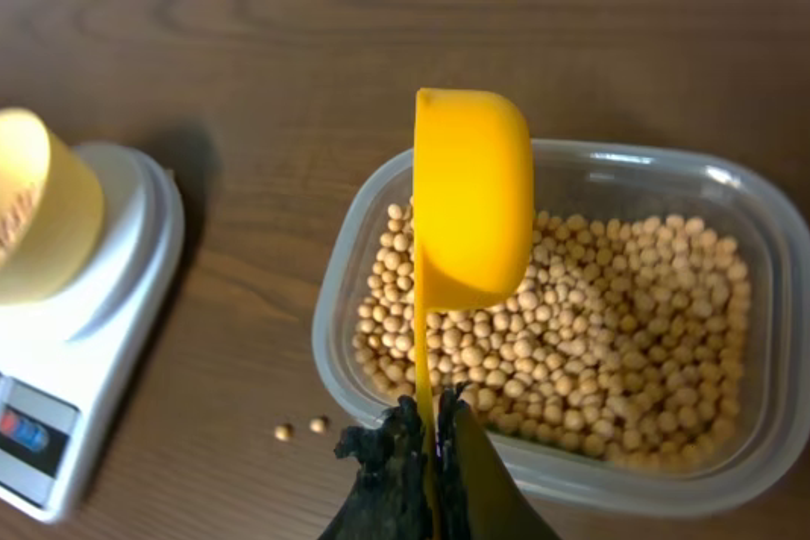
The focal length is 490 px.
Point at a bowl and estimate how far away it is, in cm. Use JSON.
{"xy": [3, 158], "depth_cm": 30.4}
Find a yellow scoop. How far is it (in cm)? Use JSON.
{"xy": [472, 143], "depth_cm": 11.2}
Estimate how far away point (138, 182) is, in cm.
30.0
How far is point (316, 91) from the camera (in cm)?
33.6
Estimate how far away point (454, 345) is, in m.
0.19
